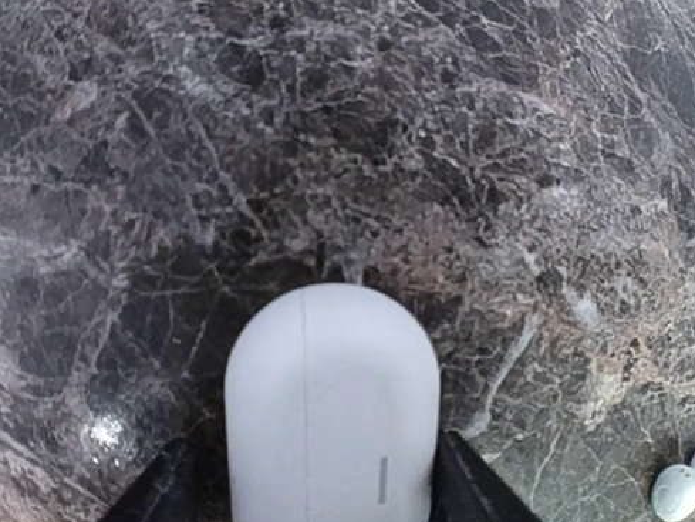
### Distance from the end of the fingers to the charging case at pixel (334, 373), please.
Approximately 0.028 metres.

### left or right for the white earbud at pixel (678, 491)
Right.

